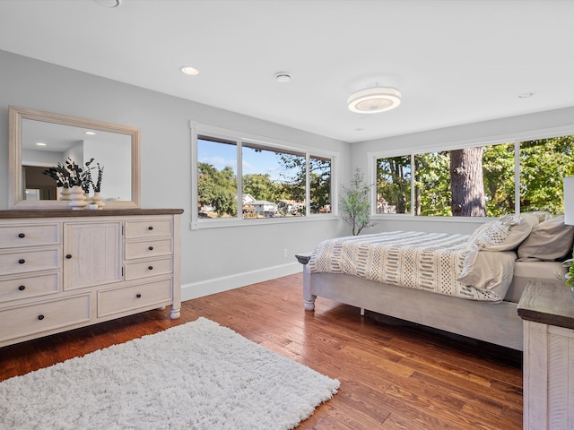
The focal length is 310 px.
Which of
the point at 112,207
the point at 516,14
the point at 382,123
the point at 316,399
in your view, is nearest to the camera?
the point at 316,399

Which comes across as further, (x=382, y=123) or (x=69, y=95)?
(x=382, y=123)

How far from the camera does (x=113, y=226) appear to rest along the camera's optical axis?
103 inches

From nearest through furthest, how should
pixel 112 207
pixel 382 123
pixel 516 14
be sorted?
pixel 516 14 < pixel 112 207 < pixel 382 123

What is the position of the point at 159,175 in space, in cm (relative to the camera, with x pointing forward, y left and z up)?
(337, 139, 44)

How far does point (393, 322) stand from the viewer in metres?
2.89

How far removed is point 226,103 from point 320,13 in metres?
1.96

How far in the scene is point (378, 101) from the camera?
315cm

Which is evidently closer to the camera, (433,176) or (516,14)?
(516,14)

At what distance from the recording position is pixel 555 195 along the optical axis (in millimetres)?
4066

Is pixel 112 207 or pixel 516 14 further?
pixel 112 207

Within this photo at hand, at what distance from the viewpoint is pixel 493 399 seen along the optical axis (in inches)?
68.2

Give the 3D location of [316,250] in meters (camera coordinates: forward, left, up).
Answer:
(3.24, -0.31, -0.37)

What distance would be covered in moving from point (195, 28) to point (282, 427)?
2.52 m

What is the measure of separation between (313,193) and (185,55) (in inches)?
130

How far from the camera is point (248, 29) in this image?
2.19m

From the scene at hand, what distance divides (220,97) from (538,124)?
4.16 meters

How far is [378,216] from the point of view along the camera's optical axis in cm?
577

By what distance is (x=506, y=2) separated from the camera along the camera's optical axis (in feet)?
6.24

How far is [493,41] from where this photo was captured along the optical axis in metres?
2.34

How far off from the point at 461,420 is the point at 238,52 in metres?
2.86

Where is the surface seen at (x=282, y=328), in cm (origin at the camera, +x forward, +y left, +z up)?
(273, 4, -101)

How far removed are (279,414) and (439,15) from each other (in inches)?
102
